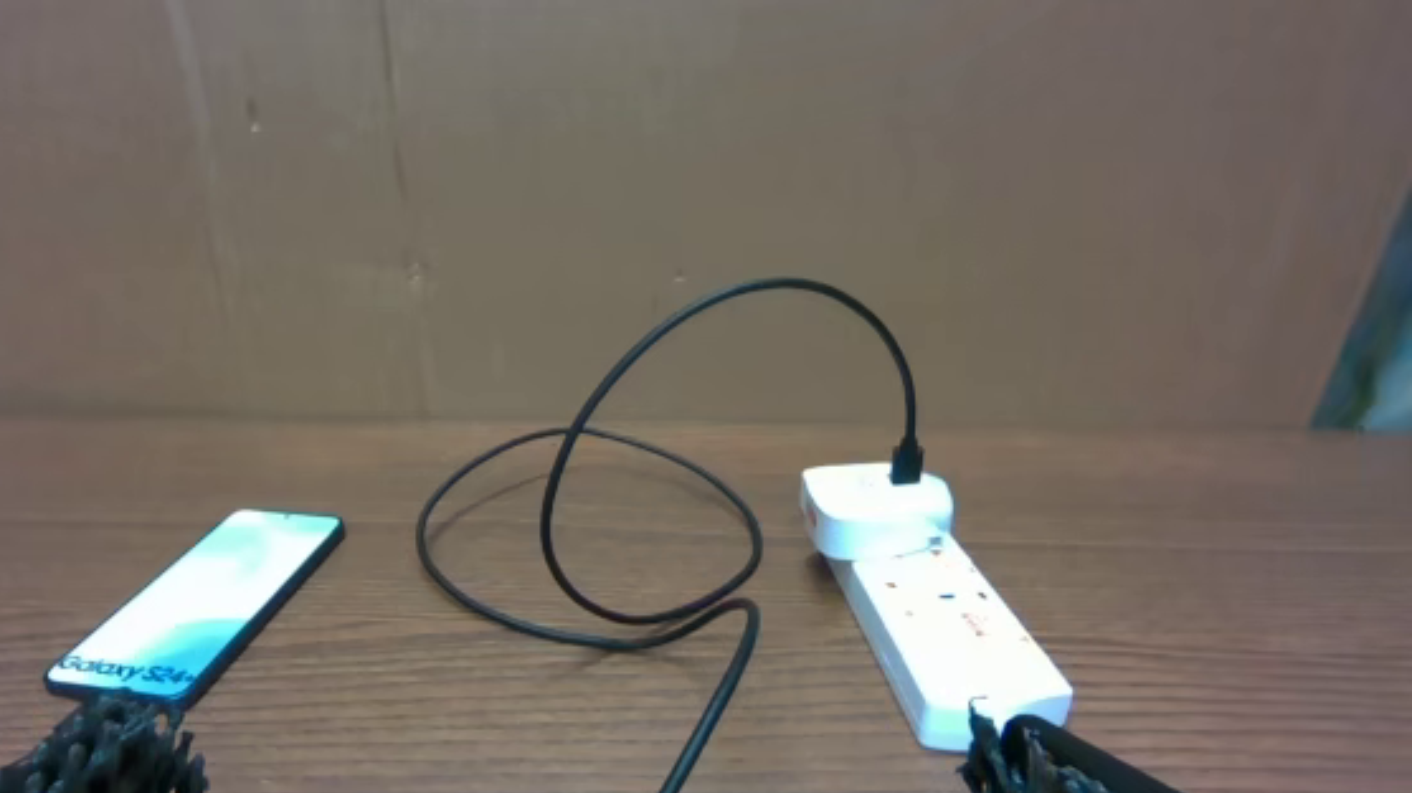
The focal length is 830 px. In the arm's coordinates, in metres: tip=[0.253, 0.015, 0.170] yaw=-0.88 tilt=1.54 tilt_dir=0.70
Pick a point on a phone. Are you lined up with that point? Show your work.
Phone: at (176, 634)
Spot straight below the gripper: below the picture
Error right in the picture ≈ -0.208 m
Error up in the picture ≈ 0.242 m
Picture right, in the arm's axes = (cos(yaw), sin(yaw)) = (cos(-0.88), sin(-0.88)) = (0.637, -0.771)
Picture up, in the arm's axes = (-sin(yaw), cos(yaw)) = (0.771, 0.637)
Move = error right × picture right + error up × picture up = -0.208 × (0.637, -0.771) + 0.242 × (0.771, 0.637) = (0.054, 0.315) m
Target = tip + move = (0.253, 0.015) + (0.054, 0.315) = (0.307, 0.330) m
Distance to move = √(0.054² + 0.315²) = 0.320 m
Lined up (within 0.02 m)? 0.320 ≥ 0.02, so no
